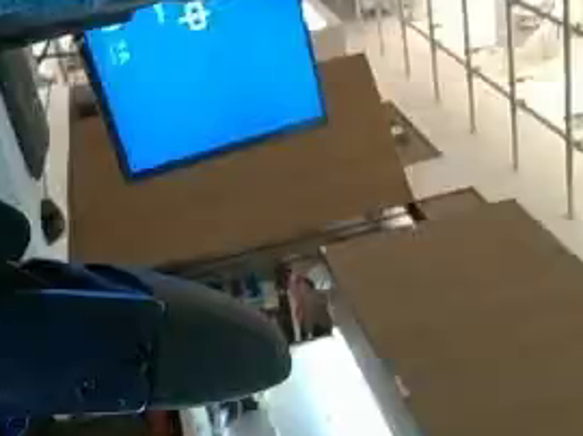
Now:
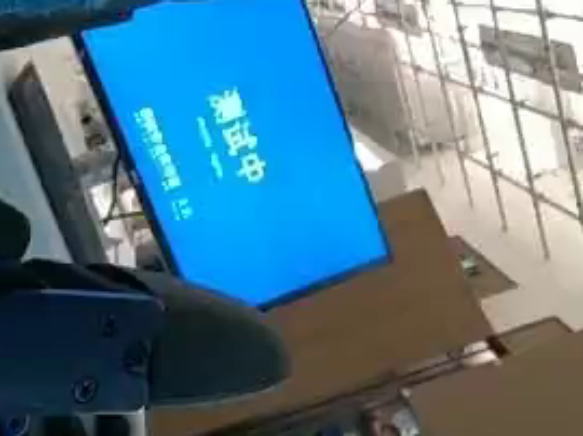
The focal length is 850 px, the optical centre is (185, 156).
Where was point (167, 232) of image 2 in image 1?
[104, 80]
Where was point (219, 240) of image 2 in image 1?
[156, 90]
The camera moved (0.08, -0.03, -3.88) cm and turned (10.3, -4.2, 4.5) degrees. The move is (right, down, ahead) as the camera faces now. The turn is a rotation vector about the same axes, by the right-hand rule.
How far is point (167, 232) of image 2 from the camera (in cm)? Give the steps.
Match in image 1: (104, 80)
Lens distortion: small
Corrected for the turn = (104, 80) rotated by (-10.3, 4.2, -4.5) degrees = (167, 237)
Disparity in y = 237 - 232 = 5 px, too small to triangulate
Estimated depth: about 142.4 cm
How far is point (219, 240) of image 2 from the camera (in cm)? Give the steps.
Match in image 1: (156, 90)
Lens distortion: small
Corrected for the turn = (156, 90) rotated by (-10.3, 4.2, -4.5) degrees = (219, 243)
Disparity in y = 243 - 240 = 3 px, too small to triangulate
Estimated depth: about 144.5 cm
